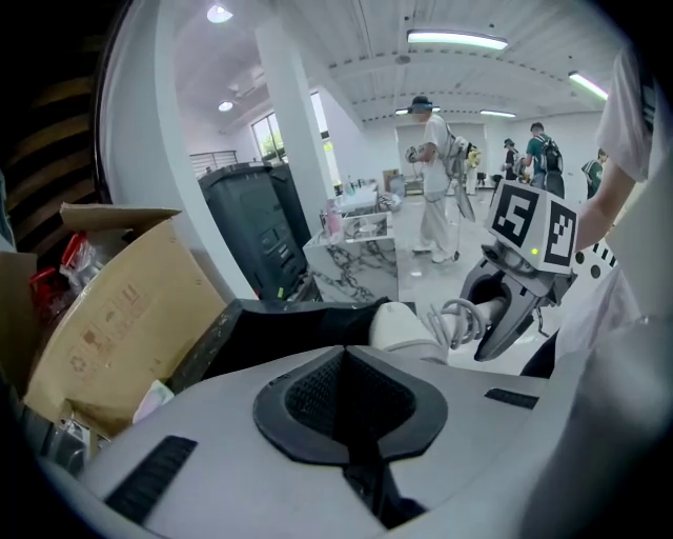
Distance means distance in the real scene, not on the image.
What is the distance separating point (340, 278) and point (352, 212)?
1083 millimetres

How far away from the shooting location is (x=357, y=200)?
175.7cm

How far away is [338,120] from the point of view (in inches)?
162.02

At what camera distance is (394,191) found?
477.7cm

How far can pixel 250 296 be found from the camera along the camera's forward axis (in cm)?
72.6

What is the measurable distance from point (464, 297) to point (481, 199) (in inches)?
208.14

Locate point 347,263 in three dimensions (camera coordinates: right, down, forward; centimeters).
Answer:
(3.4, -2.3, 78.5)

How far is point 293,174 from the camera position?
3.544ft

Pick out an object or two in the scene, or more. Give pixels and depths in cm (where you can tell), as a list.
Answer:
- black bag [296,327]
- dark bin [258,233]: 89.4 cm

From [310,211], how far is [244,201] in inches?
21.06

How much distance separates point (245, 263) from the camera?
856 millimetres

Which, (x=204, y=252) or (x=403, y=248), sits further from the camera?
(x=403, y=248)

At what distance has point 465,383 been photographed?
47mm

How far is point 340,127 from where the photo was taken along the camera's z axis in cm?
425.0

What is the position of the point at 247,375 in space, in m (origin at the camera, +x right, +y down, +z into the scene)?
(-0.044, 0.051, 0.061)

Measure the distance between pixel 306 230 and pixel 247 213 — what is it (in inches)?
24.63

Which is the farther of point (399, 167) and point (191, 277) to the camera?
point (399, 167)

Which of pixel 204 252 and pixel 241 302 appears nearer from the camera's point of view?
pixel 241 302
